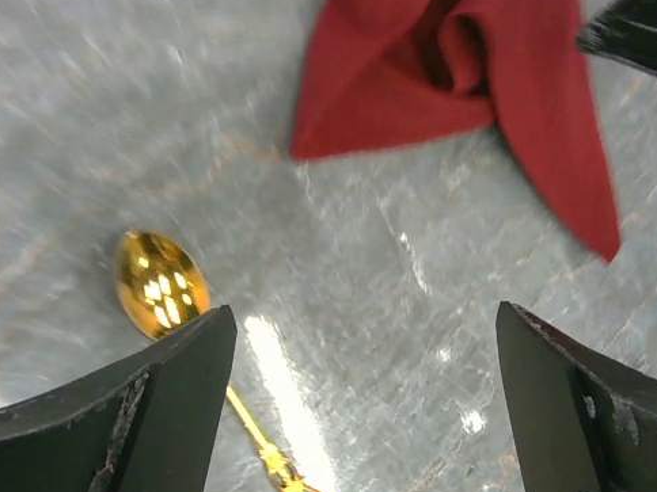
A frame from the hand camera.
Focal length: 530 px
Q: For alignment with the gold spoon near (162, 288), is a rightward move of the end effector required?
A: No
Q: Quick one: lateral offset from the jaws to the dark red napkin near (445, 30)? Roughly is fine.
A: 5 centimetres right
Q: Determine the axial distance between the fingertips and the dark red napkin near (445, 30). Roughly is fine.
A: 26 centimetres
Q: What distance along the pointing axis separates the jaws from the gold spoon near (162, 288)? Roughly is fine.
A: 7 centimetres
